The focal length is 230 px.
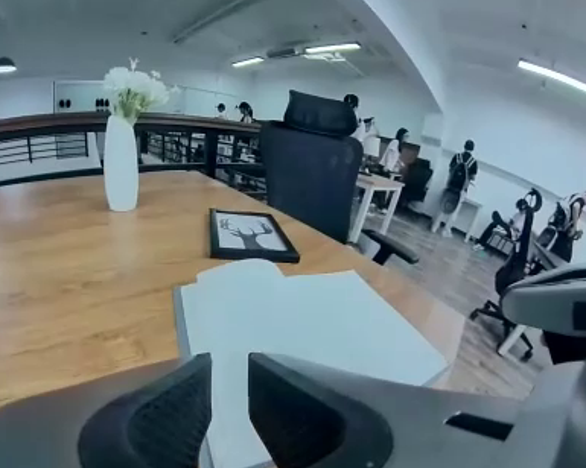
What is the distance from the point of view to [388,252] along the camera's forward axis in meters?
1.02

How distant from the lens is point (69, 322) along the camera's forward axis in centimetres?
15.5

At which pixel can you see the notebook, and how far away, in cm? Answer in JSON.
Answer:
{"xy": [317, 316], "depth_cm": 28.6}

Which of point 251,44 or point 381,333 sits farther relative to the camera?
point 251,44

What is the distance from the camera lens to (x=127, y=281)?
240mm

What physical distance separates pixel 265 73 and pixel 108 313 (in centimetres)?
732.1

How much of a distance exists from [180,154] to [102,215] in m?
4.56

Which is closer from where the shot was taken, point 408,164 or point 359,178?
point 359,178

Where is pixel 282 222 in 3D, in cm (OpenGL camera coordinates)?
(-2.6, 2.9, -57.7)

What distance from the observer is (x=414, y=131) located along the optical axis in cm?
465.9

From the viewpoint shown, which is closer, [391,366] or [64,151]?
[391,366]

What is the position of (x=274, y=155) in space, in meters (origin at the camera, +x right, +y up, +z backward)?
(-0.064, 0.310, -0.898)

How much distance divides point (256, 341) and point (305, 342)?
5.4cm

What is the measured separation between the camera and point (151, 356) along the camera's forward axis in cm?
16.8

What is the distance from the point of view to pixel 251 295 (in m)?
0.29

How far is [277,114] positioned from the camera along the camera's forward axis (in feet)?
19.06

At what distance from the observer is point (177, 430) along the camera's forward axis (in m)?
0.06

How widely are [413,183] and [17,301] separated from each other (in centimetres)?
548.0
